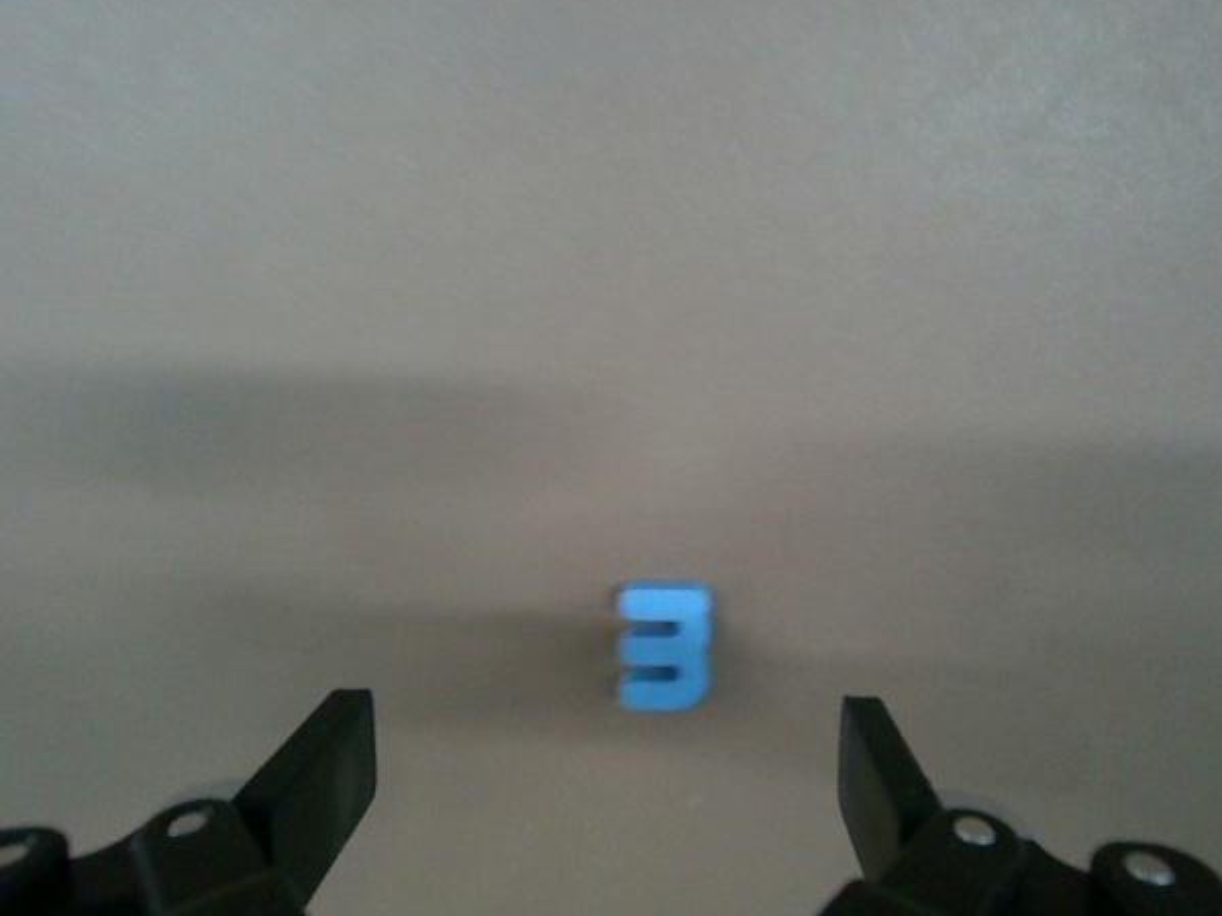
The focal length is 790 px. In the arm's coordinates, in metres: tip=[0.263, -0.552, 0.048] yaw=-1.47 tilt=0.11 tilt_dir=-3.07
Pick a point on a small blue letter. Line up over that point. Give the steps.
Small blue letter: pixel (664, 649)
Going straight down, the gripper lands at: (621, 627)
Offset right in the picture ≈ 0.011 m
Offset up in the picture ≈ -0.006 m
Picture right, in the arm's axes = (cos(yaw), sin(yaw)) = (cos(-1.47), sin(-1.47)) = (0.101, -0.995)
Picture up, in the arm's axes = (-sin(yaw), cos(yaw)) = (0.995, 0.101)
Move = offset right × picture right + offset up × picture up = 0.011 × (0.101, -0.995) + (-0.006) × (0.995, 0.101) = (-0.005, -0.012) m
Goal = tip + move = (0.263, -0.552) + (-0.005, -0.012) = (0.258, -0.564) m
Distance to move = √((-0.005)² + (-0.012)²) = 0.013 m
Lined up already (within 0.02 m)? 0.013 < 0.02, so yes
